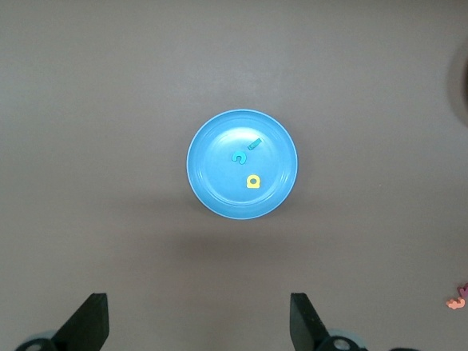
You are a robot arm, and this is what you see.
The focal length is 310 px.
finger alignment to the blue plate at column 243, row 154	right by 2.1 in, then up by 3.0 in
end effector advance needed to reach the blue plate	16.1 in
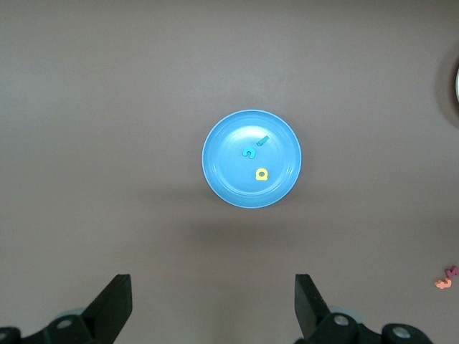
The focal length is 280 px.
finger alignment to the blue plate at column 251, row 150	right by 1.9 in, then up by 3.0 in
end effector advance needed to reach the blue plate	16.1 in
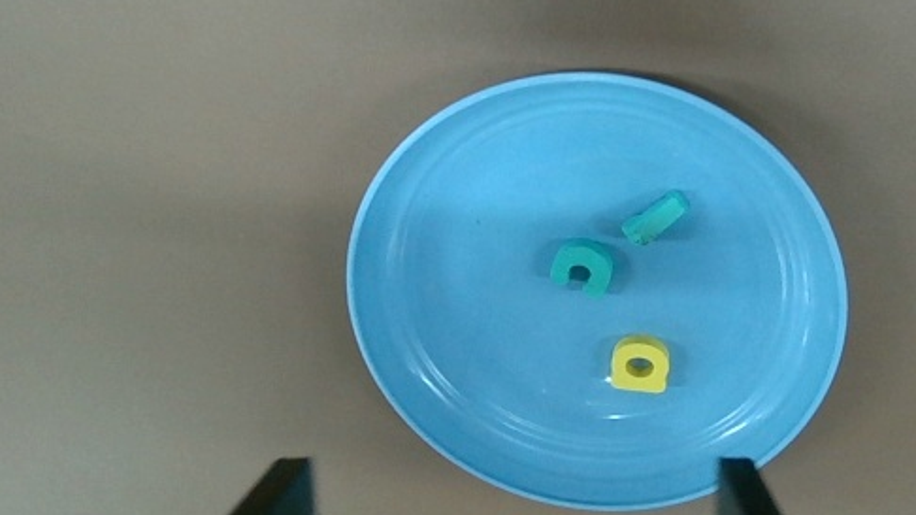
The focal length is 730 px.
end effector advance needed to reach the blue plate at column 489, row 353	6.2 in
